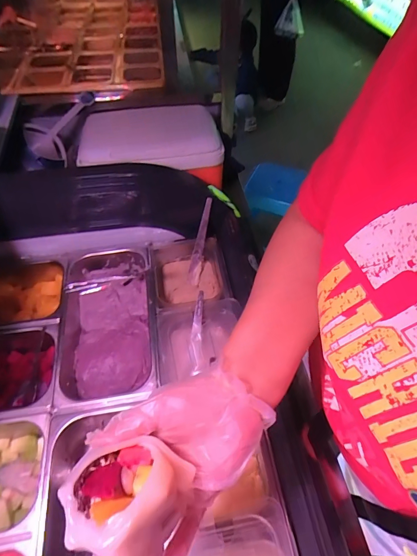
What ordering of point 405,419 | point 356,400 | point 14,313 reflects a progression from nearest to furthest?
point 405,419, point 356,400, point 14,313

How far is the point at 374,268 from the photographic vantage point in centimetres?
25.9

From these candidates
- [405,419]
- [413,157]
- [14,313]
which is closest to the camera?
[413,157]

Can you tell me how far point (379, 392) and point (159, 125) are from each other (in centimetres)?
80.5

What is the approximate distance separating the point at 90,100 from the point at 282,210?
1060 mm

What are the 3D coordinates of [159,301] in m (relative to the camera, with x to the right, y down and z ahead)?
(-0.095, 0.047, 0.647)

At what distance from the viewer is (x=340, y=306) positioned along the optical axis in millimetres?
281

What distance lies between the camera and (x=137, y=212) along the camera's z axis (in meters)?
0.723

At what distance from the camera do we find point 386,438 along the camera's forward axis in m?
0.253

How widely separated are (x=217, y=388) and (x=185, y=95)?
0.798m

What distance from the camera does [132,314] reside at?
67.7cm

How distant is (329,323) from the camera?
294 millimetres

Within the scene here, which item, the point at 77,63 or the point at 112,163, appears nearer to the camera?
the point at 112,163

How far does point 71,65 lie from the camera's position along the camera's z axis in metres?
1.172

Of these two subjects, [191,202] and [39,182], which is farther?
[191,202]

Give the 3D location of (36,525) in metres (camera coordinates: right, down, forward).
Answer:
(-0.233, 0.333, 0.452)

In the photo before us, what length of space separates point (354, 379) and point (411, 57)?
0.232 m

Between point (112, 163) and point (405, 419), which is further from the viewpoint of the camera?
point (112, 163)

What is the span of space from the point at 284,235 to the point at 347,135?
0.131 metres

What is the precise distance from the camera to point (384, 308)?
0.836 feet

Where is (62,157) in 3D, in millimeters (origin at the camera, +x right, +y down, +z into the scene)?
(-327, -270, 744)

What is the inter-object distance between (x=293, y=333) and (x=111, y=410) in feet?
1.170

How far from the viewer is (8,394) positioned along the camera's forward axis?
2.067 feet
